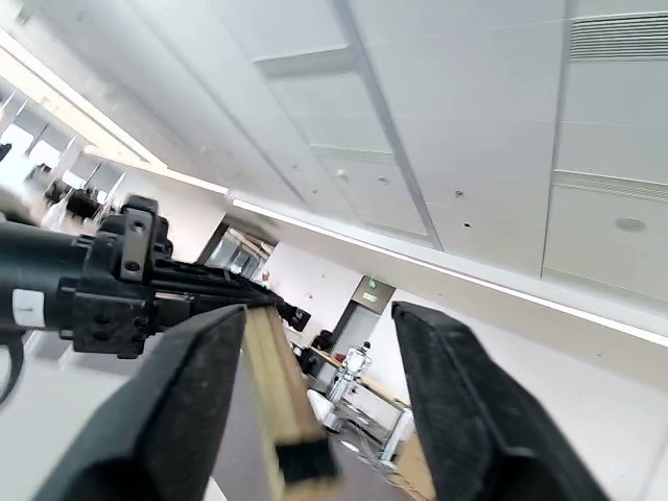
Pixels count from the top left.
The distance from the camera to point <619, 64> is 45in.
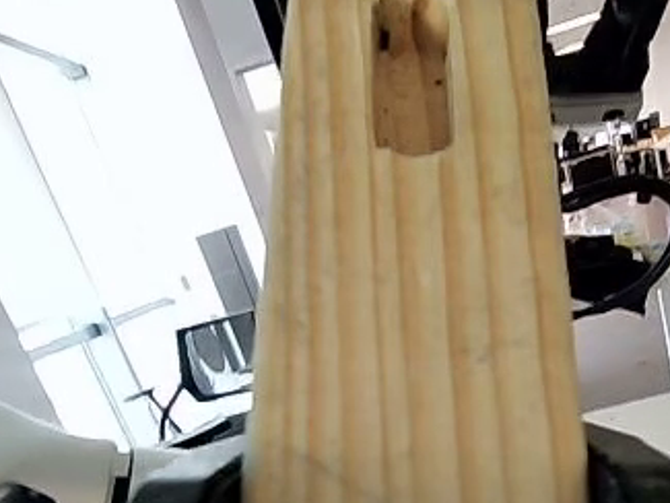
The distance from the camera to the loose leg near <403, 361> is 3in.
